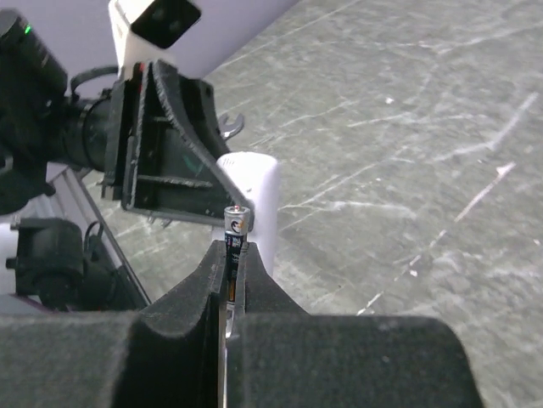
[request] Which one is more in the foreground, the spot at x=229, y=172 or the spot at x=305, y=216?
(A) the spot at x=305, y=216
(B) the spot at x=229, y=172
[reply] B
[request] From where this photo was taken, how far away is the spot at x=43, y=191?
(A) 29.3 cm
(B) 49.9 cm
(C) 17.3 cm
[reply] A
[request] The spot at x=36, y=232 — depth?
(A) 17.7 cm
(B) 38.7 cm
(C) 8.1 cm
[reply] B
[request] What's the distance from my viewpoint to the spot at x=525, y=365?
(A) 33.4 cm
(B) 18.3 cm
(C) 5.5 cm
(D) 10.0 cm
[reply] A
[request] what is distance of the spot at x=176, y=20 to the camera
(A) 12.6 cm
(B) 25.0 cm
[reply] B
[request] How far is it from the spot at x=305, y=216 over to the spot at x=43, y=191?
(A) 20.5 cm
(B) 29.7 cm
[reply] B
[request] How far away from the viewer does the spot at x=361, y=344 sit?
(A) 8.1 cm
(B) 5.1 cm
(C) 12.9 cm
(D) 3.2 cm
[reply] D
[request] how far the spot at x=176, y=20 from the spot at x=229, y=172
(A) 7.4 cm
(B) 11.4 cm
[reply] B
